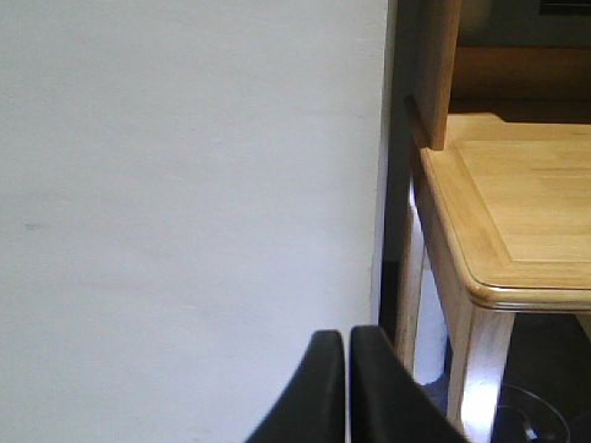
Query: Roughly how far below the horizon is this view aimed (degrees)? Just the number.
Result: 29
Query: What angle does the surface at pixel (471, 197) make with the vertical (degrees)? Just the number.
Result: 90
